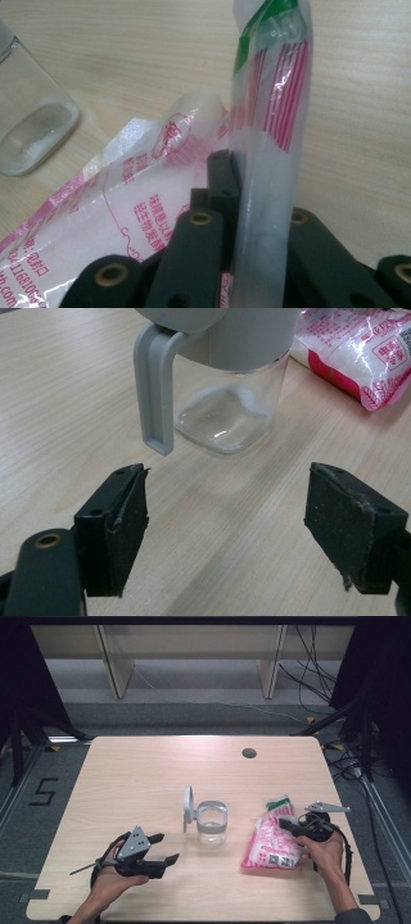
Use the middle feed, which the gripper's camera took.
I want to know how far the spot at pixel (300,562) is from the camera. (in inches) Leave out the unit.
5.8
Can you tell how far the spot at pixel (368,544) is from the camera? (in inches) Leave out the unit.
2.7
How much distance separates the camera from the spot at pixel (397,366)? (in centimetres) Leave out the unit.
22.7
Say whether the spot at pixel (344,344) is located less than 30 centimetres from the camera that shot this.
yes
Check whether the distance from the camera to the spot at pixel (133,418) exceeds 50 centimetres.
no
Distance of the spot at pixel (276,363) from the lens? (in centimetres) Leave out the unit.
16.5
